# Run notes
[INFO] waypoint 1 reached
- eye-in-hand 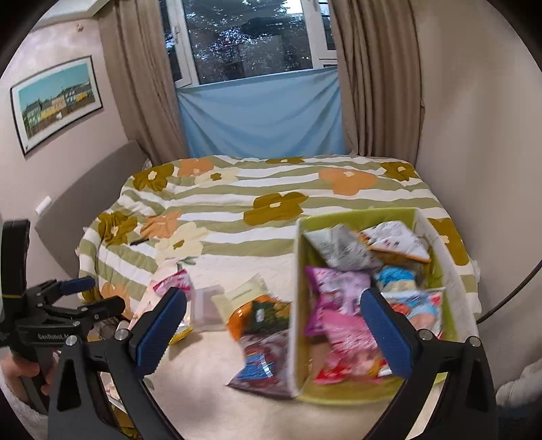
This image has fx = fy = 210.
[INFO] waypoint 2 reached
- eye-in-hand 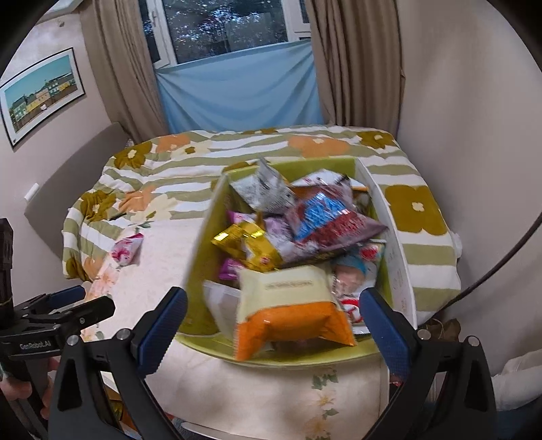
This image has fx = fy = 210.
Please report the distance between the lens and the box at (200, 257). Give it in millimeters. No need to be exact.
About 262 mm
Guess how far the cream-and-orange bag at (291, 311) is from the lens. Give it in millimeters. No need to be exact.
About 165 mm
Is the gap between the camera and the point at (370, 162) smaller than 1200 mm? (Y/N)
Y
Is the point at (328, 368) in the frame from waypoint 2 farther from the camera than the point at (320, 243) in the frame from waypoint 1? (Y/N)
N
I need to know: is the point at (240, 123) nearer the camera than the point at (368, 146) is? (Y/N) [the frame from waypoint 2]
N
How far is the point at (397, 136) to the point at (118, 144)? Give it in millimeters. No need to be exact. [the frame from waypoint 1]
About 2106 mm
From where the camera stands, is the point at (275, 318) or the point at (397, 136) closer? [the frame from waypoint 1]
The point at (275, 318)
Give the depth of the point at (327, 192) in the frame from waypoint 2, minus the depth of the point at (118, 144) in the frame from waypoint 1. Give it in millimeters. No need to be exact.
-999 mm
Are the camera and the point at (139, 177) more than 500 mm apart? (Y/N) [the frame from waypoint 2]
Y
